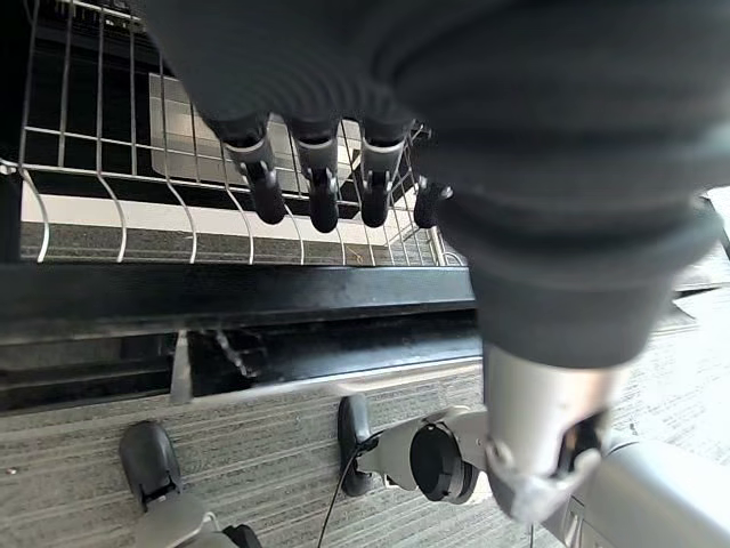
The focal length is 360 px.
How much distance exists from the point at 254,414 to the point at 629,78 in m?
0.712

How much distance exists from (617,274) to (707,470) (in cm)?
27.4

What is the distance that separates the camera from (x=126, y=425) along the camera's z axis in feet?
1.876

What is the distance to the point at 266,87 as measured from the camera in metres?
0.069

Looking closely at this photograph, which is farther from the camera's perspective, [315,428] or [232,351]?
[315,428]

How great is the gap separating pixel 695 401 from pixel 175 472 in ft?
6.273

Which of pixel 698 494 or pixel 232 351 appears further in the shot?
pixel 698 494

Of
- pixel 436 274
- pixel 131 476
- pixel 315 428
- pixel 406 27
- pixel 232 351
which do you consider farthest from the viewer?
pixel 315 428

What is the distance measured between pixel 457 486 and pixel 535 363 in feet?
1.347

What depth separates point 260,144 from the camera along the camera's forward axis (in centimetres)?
13.2

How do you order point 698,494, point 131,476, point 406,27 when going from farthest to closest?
1. point 131,476
2. point 698,494
3. point 406,27

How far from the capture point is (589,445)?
0.280 feet

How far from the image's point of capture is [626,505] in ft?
0.777

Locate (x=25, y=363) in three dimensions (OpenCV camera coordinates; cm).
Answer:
(-9.5, 1.9, 9.9)

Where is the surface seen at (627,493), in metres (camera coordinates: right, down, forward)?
(0.173, 0.132, 0.238)

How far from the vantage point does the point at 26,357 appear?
0.094 metres

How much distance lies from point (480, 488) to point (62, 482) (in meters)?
0.596

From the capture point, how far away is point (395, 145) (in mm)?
142

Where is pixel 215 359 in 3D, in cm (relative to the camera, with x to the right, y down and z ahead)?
(-5.1, 2.1, 11.8)

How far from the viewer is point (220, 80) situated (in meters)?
0.068

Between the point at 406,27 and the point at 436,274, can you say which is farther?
the point at 436,274

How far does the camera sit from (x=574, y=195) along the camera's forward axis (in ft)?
0.160

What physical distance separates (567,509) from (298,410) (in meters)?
0.516
